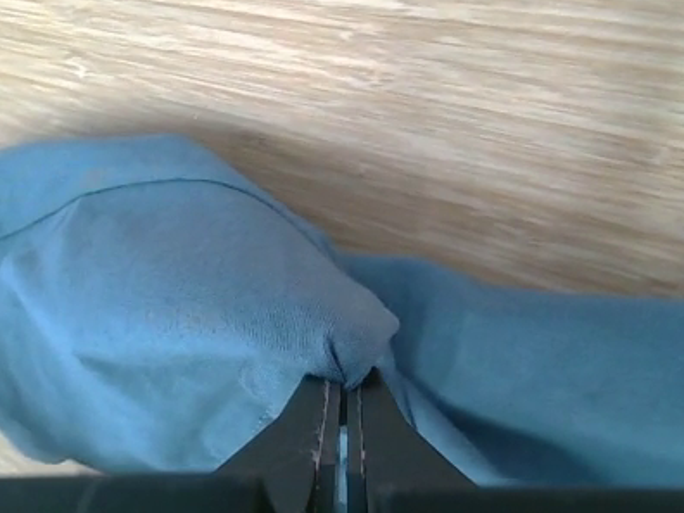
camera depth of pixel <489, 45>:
7.5 inches.
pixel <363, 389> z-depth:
4.8 inches.
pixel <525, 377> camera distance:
7.1 inches.
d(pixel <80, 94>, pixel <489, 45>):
7.2 inches.
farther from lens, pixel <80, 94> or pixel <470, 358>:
Pixel <80, 94>.
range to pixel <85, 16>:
11.0 inches.
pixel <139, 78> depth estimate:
10.6 inches.
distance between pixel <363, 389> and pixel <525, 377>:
3.0 inches.
